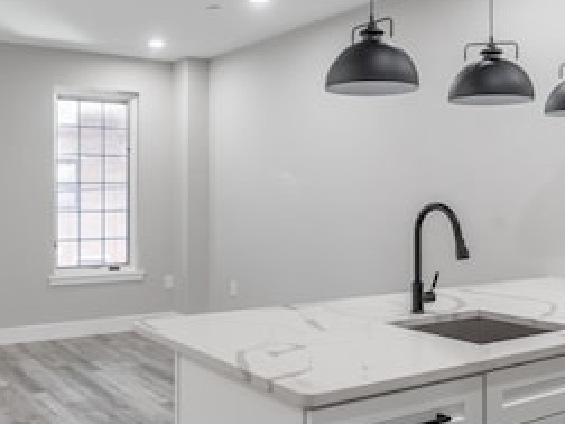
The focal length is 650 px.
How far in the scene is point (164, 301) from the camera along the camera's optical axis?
6.71 m

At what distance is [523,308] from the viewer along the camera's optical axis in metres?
2.75

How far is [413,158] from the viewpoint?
14.8 ft

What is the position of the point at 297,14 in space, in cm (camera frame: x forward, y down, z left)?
(505, -155, -9)

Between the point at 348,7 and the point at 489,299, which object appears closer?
the point at 489,299

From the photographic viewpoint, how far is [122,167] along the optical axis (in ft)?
21.2

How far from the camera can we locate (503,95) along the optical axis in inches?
101

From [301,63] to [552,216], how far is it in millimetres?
2513

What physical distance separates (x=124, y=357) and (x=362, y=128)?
8.82 feet

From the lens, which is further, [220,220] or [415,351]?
[220,220]

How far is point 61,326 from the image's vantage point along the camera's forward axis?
6011 millimetres

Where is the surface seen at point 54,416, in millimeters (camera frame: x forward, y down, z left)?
(3954, 1261, 1424)

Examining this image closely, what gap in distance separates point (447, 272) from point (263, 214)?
2.06 metres

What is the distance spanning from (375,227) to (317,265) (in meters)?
0.75

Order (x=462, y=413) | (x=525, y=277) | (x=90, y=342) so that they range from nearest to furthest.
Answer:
1. (x=462, y=413)
2. (x=525, y=277)
3. (x=90, y=342)

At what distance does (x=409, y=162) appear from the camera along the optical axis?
14.9ft

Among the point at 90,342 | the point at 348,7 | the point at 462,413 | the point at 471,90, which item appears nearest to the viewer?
the point at 462,413

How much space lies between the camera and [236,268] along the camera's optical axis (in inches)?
250

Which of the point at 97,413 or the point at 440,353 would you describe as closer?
the point at 440,353

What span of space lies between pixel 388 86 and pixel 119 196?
181 inches

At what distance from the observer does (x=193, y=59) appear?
651cm

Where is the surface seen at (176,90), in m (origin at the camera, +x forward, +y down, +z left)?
(6.65, -1.28, 1.14)

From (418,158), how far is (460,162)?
1.13 ft
